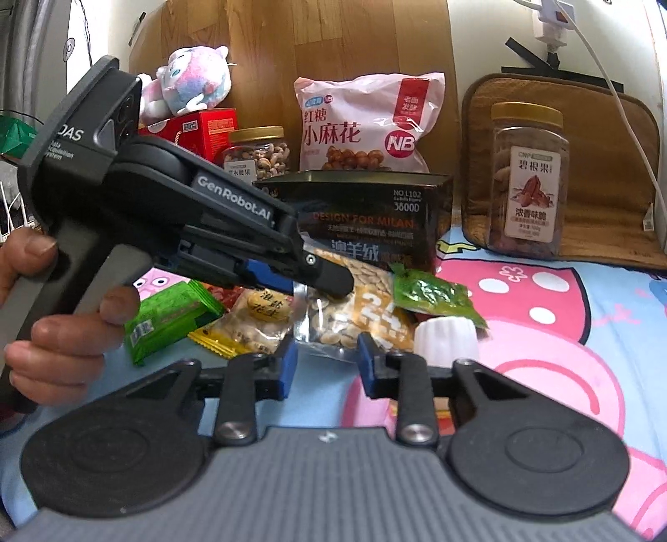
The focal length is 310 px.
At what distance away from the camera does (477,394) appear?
66 mm

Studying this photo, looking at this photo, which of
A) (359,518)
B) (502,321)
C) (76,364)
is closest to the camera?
(359,518)

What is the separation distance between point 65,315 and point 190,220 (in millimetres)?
80

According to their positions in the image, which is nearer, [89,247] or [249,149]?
[89,247]

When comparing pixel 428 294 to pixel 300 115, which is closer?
pixel 428 294

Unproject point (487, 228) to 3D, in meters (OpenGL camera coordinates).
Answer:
(0.189, 0.047, -0.327)

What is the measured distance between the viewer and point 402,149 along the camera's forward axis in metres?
0.395

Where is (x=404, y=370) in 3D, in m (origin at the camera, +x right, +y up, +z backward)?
(0.023, -0.030, -0.085)

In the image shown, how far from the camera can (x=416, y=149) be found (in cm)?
40.2

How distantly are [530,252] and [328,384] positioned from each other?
10.67 inches

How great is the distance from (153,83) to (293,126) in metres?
0.310

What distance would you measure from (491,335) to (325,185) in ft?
0.648

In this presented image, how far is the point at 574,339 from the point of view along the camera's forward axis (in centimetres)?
16.7

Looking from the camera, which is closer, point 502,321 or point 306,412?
point 306,412

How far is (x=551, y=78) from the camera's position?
30.9 cm

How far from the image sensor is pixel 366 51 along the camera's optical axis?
41.1 cm

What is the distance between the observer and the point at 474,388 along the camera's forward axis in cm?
6.9

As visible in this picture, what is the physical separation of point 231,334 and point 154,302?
8.5 cm

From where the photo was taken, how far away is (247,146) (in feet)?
1.432

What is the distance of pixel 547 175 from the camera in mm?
255

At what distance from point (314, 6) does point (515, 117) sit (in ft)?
1.284

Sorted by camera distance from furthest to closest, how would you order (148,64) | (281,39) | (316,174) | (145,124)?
1. (148,64)
2. (145,124)
3. (281,39)
4. (316,174)

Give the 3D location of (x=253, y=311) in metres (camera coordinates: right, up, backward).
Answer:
(-0.050, -0.029, -0.206)
